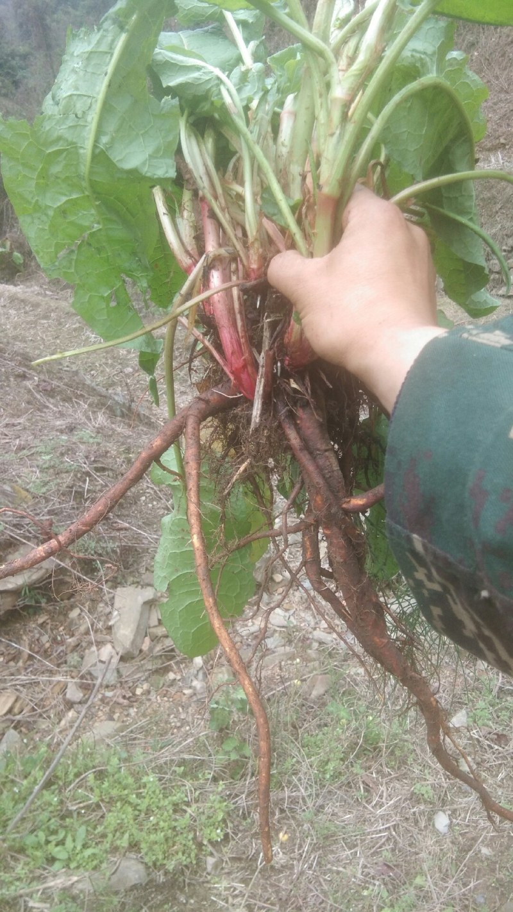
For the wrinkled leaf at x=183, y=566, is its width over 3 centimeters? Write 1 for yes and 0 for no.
1
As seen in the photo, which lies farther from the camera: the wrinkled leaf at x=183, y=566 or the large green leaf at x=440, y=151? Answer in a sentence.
The wrinkled leaf is further away.
